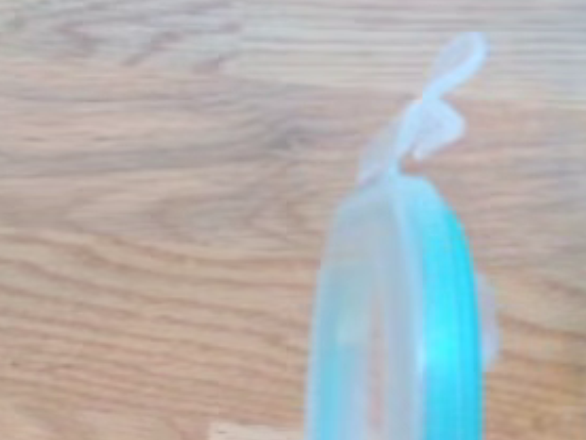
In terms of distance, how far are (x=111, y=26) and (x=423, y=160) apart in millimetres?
100

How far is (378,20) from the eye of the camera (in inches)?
15.05

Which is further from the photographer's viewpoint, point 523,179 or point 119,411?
point 523,179

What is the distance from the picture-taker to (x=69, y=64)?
14.41 inches

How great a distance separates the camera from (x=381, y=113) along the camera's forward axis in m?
0.379

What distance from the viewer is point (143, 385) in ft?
1.181

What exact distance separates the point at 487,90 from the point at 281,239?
0.076 metres

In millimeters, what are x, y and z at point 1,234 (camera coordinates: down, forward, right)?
(4, 358, -83)

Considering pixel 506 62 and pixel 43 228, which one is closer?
pixel 43 228

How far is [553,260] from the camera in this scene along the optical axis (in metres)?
0.383

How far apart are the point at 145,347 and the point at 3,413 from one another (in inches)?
1.74

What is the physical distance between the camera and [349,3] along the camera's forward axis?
381 mm

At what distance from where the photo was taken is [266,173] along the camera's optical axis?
372 millimetres

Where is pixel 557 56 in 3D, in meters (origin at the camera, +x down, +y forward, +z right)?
(-0.049, 0.390, 0.078)

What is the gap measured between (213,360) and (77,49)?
0.098 metres

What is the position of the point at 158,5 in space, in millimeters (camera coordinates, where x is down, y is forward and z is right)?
(-63, 372, -40)

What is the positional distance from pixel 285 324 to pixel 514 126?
0.090 m

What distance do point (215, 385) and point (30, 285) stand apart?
6.0 cm

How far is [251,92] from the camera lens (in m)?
0.374

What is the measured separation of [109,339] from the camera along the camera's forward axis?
360 millimetres
